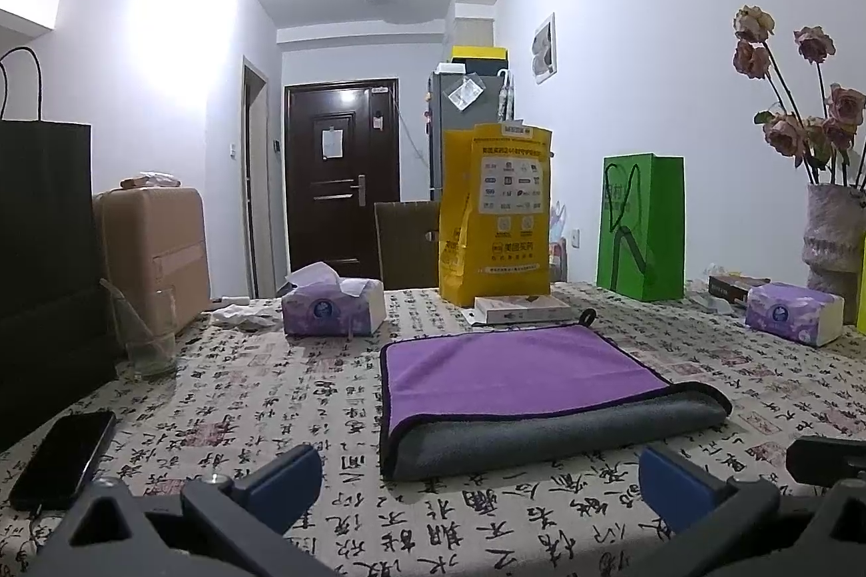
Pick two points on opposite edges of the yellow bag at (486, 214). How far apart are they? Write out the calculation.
True span ≈ 19.0 cm
Edges: (440, 214), (549, 215)
Span in pixels = √((549 - 440)² + (215 - 214)²) = 109 px
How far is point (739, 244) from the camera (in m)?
1.149
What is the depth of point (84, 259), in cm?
44.2
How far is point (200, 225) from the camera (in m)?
0.774
